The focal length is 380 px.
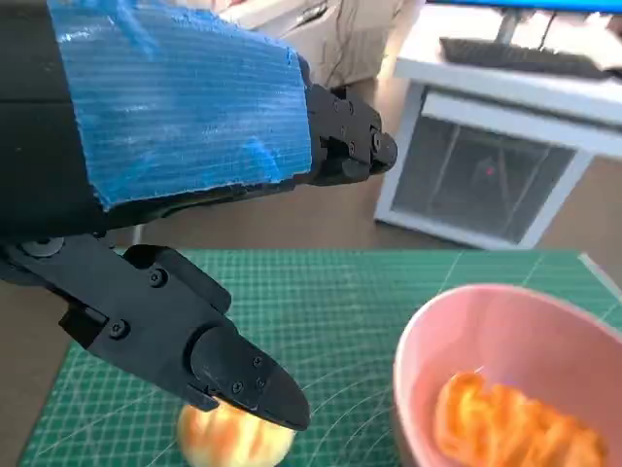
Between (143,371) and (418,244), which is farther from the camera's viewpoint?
(418,244)

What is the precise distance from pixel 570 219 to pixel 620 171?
770 millimetres

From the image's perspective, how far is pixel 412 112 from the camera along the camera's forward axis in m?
1.108

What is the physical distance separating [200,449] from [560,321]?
0.277 meters

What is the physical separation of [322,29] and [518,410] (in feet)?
4.799

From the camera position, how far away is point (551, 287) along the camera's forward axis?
0.439 metres

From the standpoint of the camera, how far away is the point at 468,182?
4.158 ft

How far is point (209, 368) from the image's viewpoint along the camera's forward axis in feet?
0.290

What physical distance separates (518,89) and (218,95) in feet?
3.209

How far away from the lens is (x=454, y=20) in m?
1.148

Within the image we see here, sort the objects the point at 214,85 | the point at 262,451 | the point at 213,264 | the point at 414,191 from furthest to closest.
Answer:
the point at 414,191 > the point at 213,264 > the point at 262,451 > the point at 214,85

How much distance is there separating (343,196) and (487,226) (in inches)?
21.92

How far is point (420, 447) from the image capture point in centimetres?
19.9

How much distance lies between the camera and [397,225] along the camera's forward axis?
1.453 meters

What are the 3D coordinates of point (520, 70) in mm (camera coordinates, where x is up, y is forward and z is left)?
(390, 890, -497)

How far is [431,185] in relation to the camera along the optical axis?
52.04 inches

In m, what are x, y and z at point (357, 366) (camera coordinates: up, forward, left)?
(-0.116, 0.340, -0.042)

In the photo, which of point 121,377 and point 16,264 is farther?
point 121,377

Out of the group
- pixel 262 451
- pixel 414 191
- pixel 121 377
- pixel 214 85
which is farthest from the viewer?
pixel 414 191

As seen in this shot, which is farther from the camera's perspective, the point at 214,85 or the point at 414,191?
the point at 414,191

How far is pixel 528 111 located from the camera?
0.890 meters

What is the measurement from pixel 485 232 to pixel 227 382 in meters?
1.407

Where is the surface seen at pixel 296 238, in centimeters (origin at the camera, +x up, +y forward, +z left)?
(-1.0, 133.9, 4.5)
